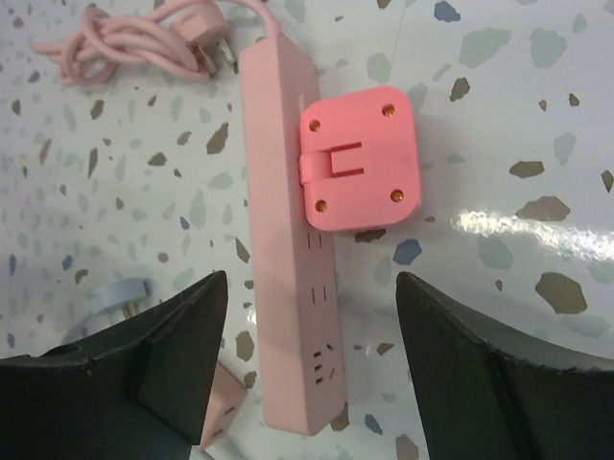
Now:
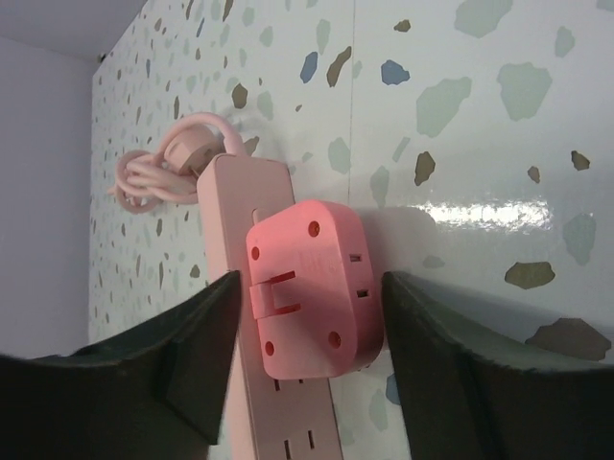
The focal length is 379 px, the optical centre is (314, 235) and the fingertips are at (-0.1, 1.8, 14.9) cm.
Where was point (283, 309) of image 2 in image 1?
[343, 172]
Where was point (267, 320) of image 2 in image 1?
[320, 182]
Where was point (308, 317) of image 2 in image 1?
[370, 179]
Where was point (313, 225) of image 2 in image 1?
[387, 107]
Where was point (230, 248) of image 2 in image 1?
[286, 119]
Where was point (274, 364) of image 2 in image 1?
[323, 217]
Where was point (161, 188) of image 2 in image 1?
[163, 55]
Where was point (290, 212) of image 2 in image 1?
[361, 94]
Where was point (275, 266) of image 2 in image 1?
[338, 137]
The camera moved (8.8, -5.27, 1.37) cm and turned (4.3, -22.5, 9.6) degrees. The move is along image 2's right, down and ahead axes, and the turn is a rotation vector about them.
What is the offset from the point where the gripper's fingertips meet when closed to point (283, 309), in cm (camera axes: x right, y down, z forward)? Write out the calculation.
Match in image 1: (343, 172)
Lens distortion: small
Without the rotation = (343, 172) rotated by (-4.3, 22.5, -9.6) degrees = (494, 178)
Parallax in x = 494 − 283 = 211 px
Pixels from centre = 494 − 314 = 180 px
Depth = (focal length × move right − pixels from centre × move ahead) / parallax = (379 × 8.8 − 180 × 1.37) / 211 = (3335.2 − 246.6) / 211 = 3088.6 / 211 = 14.6 cm
Right of the camera = (x − centre x) × depth / focal length = (283 − 314) × 14.6 / 379 = -1.2 cm
Down from the camera = (y − centre y) × depth / focal length = (309 − 235) × 14.6 / 379 = 2.9 cm
Offset = (right, down, depth) − fingertips = (-1.2, 2.9, 14.6) − (-0.1, 1.8, 14.9) = (-1.1, 1.1, -0.3) cm
Between the fingers? yes
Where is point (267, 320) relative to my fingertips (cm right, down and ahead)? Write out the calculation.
Match in image 1: (320, 182)
Lens distortion: small
Without the rotation = (320, 182) rotated by (-4.3, 22.5, -9.6) degrees = (469, 194)
Parallax in x = 469 − 267 = 202 px
Pixels from centre = 469 − 314 = 155 px
Depth = (focal length × move right − pixels from centre × move ahead) / parallax = (379 × 8.8 − 155 × 1.37) / 202 = (3335.2 − 212.35) / 202 = 3122.85 / 202 = 15.5 cm
Right of the camera = (x − centre x) × depth / focal length = (267 − 314) × 15.5 / 379 = -1.9 cm
Down from the camera = (y − centre y) × depth / focal length = (320 − 235) × 15.5 / 379 = 3.5 cm
Offset = (right, down, depth) − fingertips = (-1.9, 3.5, 15.5) − (-0.1, 1.8, 14.9) = (-1.8, 1.7, 0.6) cm
Between the fingers? maybe
